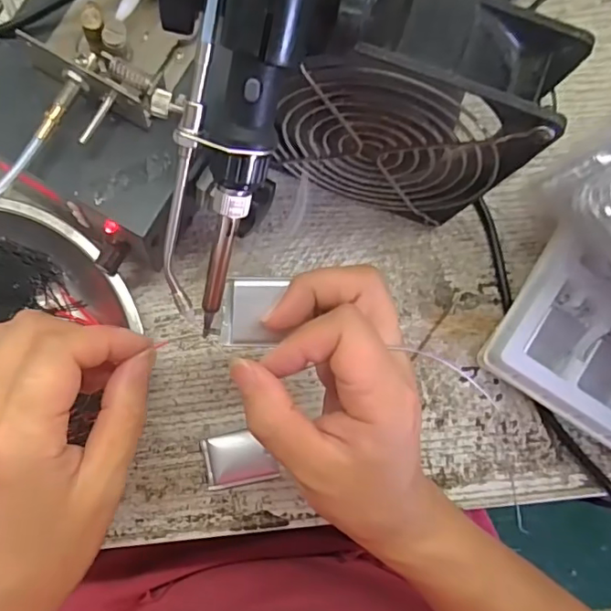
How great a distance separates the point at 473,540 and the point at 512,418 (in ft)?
0.320

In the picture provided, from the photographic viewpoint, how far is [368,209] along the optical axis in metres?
0.343

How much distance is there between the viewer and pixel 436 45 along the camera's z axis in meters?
0.229

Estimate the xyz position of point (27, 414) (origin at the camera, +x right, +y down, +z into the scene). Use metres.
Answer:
(-0.095, 0.037, 0.169)

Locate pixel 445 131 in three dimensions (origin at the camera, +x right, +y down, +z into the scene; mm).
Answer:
(56, -72, 253)

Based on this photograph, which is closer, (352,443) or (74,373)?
(74,373)

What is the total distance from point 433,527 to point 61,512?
0.161 m

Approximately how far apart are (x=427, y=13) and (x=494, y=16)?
0.088ft

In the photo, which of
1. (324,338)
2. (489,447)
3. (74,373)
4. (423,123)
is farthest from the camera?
(489,447)

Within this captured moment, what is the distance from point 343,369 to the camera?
8.27 inches

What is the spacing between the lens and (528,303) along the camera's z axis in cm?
32.3

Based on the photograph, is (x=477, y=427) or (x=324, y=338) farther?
(x=477, y=427)

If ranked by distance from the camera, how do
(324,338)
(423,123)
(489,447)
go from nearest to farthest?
(324,338), (423,123), (489,447)

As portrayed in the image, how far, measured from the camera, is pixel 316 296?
22.3cm

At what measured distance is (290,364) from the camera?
0.218 m

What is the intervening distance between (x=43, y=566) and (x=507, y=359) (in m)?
0.251

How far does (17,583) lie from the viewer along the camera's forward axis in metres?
0.174

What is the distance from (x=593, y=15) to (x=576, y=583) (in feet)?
3.060

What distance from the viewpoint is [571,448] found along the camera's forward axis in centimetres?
33.7

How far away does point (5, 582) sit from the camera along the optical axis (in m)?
0.173

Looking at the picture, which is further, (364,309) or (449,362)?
(449,362)

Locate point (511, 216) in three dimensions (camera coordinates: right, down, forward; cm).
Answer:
(11.8, -5.0, 35.5)

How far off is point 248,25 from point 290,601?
1.056ft
